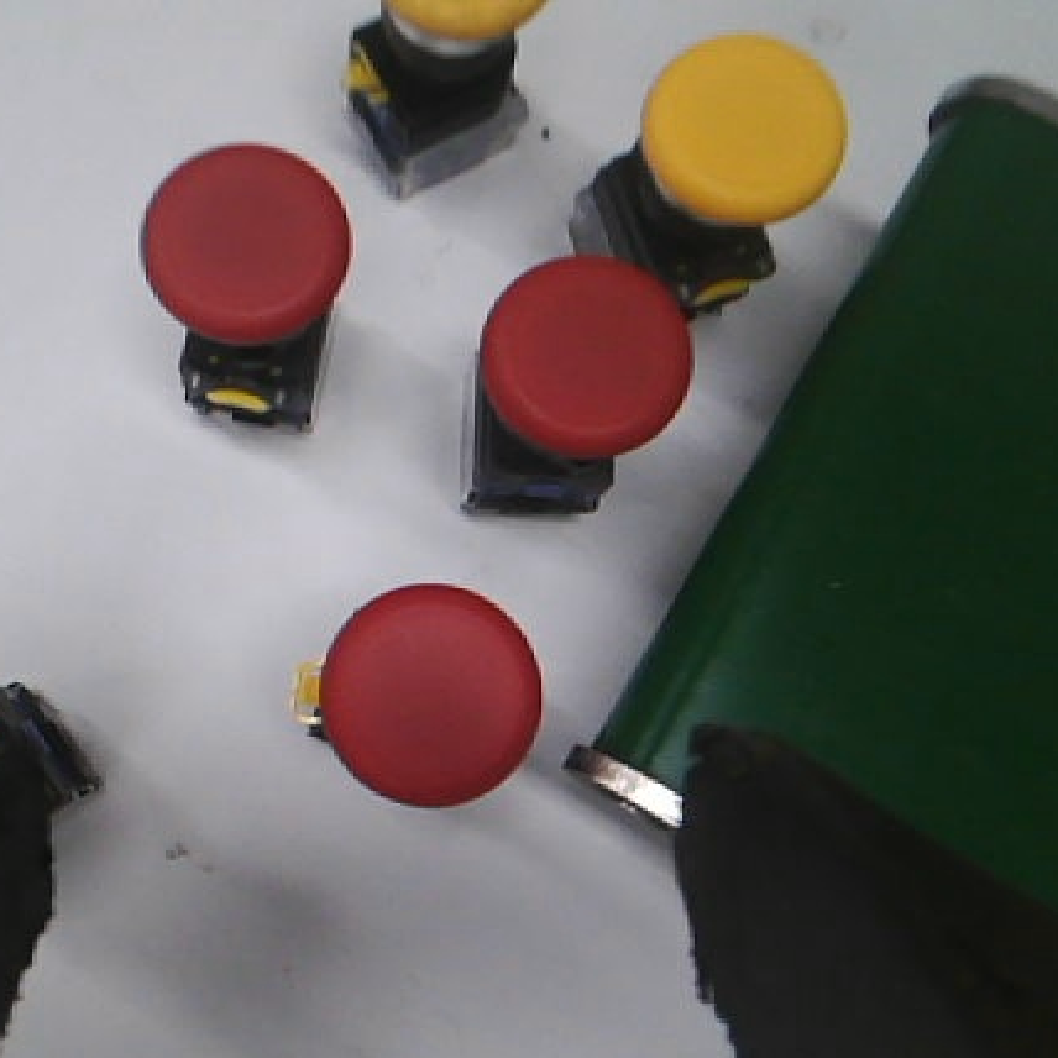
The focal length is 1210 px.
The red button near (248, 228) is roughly 1.5 in across.
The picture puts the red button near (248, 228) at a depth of 8.6 in.
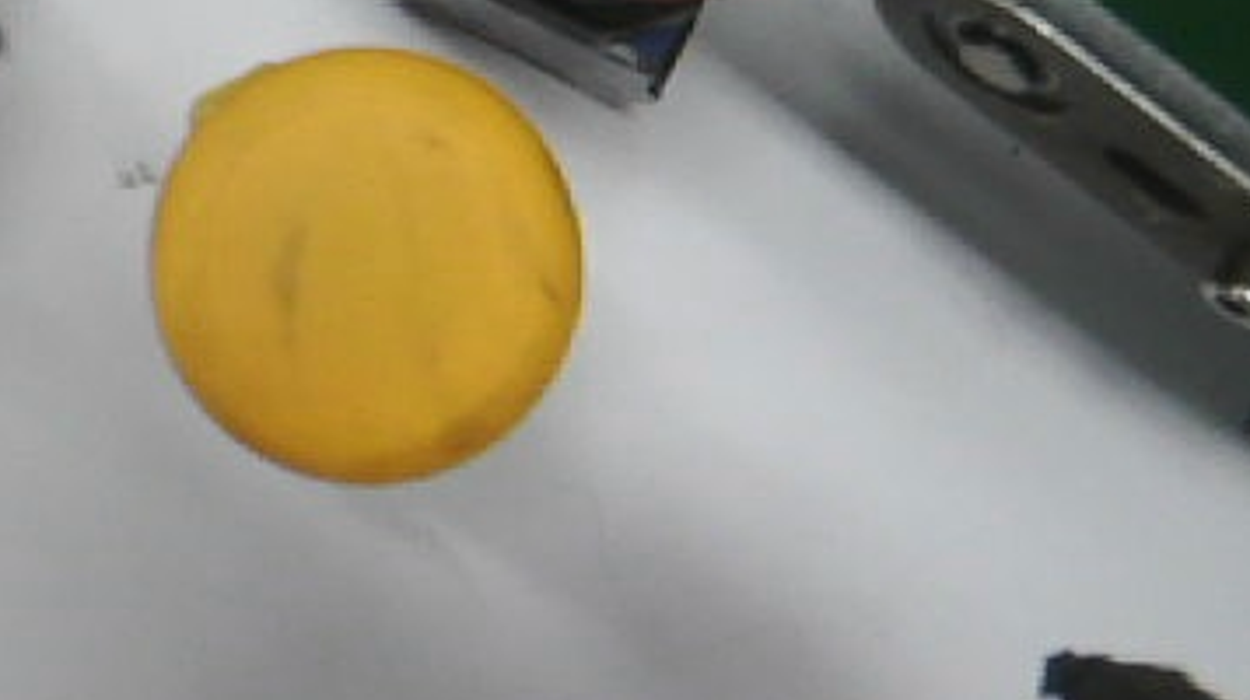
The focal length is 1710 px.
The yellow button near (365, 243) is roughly 1.5 in across.
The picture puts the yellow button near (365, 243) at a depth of 5.9 in.
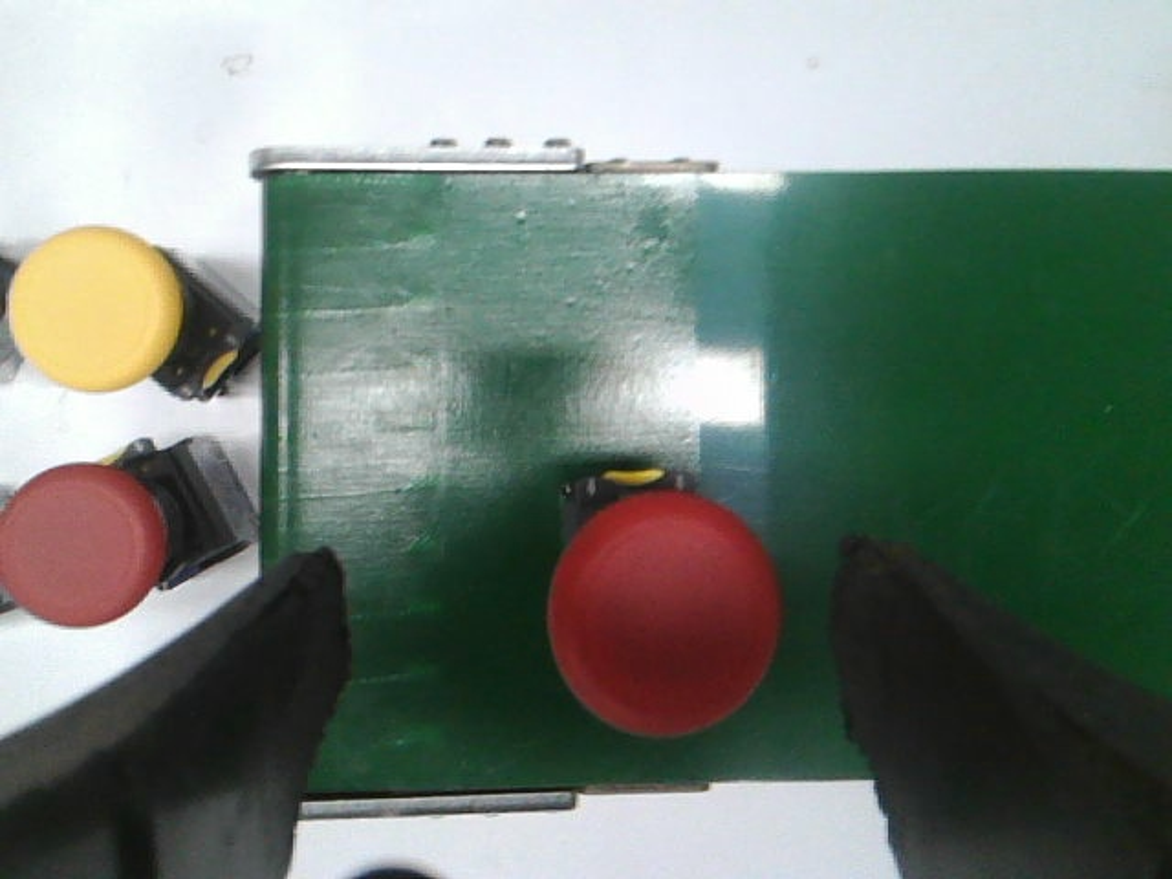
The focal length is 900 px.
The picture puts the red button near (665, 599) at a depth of 6.3 in.
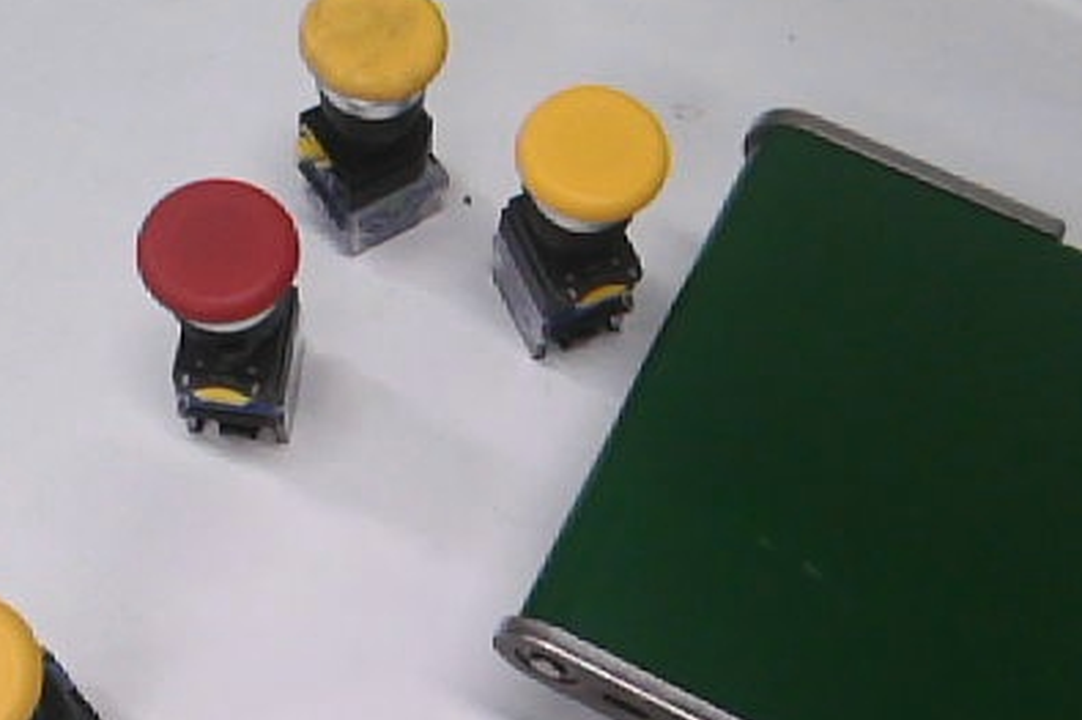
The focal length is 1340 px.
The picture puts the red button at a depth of 12.5 in.
